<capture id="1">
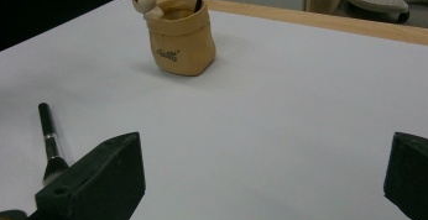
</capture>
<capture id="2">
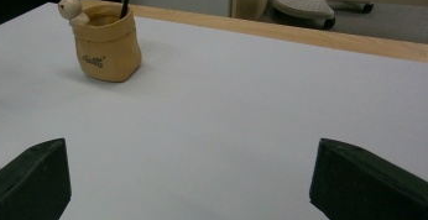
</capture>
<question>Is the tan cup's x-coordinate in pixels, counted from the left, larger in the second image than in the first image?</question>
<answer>no</answer>
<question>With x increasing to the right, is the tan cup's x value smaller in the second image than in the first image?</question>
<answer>yes</answer>
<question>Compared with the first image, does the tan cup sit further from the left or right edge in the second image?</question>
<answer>right</answer>
